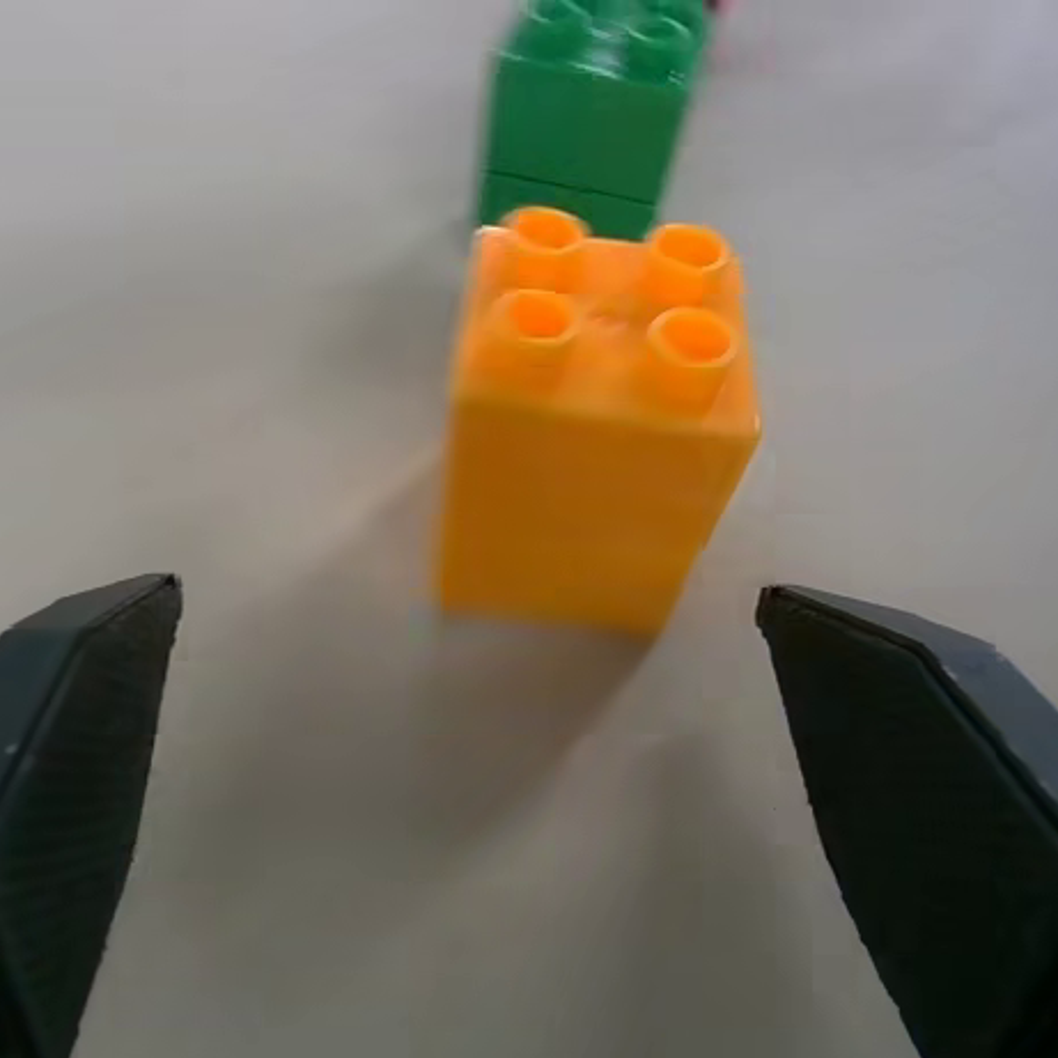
What's the distance from my viewpoint to the orange cube (centimeters)?
around 9.1 centimetres
Tell me how wide the orange cube is. Use centimeters.
around 3.0 centimetres
Tell me how long the orange cube is, end to end. Use centimeters.
around 4.7 centimetres
